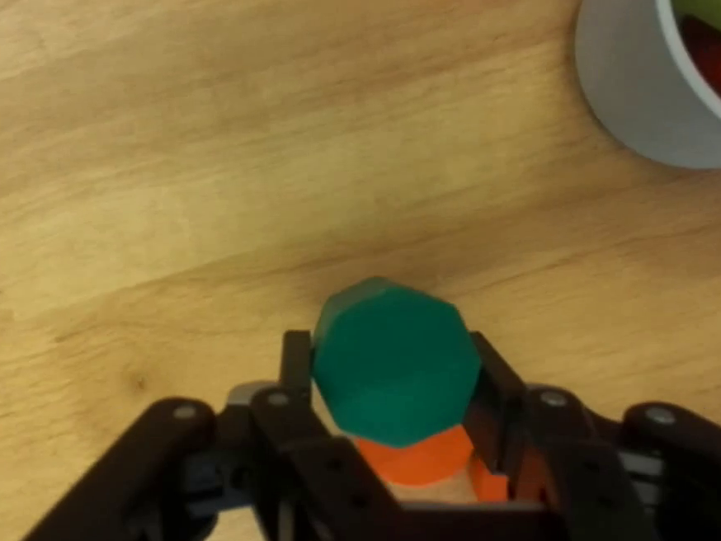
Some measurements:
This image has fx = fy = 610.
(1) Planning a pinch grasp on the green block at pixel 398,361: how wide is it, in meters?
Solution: About 0.04 m across.
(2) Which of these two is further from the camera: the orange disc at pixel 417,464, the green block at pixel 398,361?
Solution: Looks like the orange disc.
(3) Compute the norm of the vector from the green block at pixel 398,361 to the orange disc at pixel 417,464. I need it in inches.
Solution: About 2 in, straight-line.
